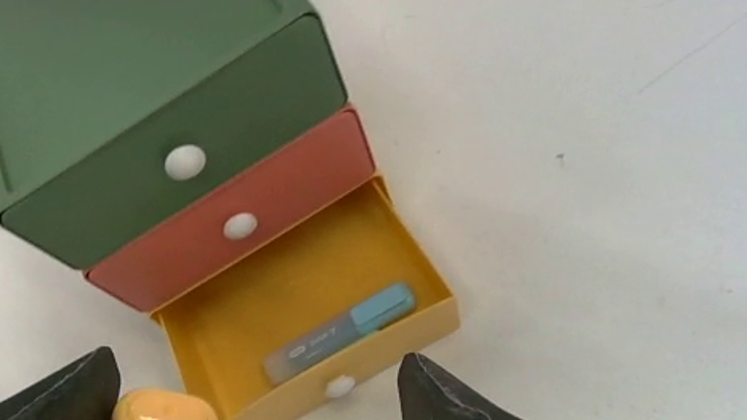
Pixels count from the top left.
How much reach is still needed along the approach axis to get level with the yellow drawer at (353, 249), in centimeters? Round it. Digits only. 25
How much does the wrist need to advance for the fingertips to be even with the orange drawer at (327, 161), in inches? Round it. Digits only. 9
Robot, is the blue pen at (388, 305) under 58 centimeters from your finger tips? Yes.
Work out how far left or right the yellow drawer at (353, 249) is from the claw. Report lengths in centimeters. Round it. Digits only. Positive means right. 6
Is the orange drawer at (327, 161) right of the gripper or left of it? right
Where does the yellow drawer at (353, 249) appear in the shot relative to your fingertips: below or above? Above.
